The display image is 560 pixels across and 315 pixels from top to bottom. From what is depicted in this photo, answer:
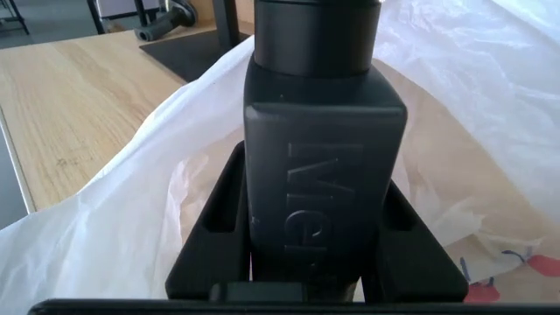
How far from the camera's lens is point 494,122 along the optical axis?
14.3cm

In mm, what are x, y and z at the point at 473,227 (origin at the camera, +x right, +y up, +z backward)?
(126, -45, -184)

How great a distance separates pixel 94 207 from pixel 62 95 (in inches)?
12.95

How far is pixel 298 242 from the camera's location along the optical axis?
7.5 centimetres

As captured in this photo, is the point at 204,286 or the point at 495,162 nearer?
the point at 204,286

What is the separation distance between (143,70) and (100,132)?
0.552 ft

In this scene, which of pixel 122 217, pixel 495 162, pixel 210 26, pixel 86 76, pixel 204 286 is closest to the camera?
pixel 204 286

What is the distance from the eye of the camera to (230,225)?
8.3cm

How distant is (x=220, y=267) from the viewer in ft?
0.22

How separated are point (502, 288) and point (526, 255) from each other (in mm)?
28

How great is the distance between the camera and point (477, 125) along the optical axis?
5.84 inches

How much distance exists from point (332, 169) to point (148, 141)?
10.8 centimetres

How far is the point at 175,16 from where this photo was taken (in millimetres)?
590

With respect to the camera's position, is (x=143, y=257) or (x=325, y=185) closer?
(x=325, y=185)

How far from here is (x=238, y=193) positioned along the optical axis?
0.304 ft

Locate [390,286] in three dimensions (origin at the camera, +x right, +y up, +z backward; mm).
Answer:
(26, -30, -66)

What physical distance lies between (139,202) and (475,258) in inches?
7.52

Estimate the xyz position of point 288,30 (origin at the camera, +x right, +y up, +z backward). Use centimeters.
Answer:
(0.2, 2.7, -6.1)

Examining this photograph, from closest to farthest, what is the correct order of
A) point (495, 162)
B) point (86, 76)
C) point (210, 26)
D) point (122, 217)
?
1. point (122, 217)
2. point (495, 162)
3. point (86, 76)
4. point (210, 26)

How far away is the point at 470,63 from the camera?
0.474 ft

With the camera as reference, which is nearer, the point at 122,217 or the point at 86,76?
the point at 122,217

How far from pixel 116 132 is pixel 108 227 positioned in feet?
0.67

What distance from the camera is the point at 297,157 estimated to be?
0.198ft
